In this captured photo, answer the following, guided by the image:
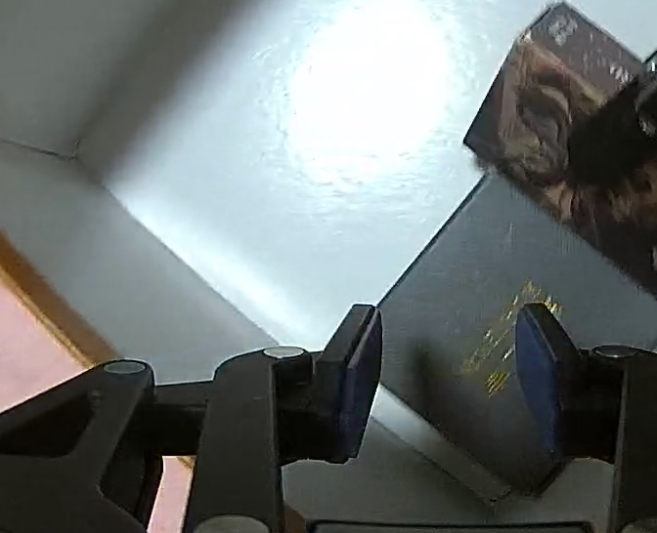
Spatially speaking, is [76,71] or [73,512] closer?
[73,512]

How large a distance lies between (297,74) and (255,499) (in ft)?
0.673

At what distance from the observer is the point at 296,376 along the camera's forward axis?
11.4 centimetres

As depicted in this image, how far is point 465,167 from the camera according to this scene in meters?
0.232

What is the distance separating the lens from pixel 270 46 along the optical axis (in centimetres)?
26.0

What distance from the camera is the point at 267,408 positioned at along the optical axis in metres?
0.093

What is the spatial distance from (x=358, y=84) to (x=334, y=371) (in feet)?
0.509

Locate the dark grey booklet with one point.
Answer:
(470,294)

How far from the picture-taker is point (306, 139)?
0.254m

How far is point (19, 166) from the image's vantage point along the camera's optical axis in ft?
0.803

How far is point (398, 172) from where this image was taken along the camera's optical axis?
0.791 ft

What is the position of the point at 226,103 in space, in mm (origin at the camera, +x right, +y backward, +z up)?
(-39, -265, 59)

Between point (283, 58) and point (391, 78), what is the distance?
4.3 cm

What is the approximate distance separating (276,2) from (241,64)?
0.027m

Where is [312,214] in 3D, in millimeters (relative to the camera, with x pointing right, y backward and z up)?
(-6, -250, 18)

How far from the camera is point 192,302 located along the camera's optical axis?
0.784ft
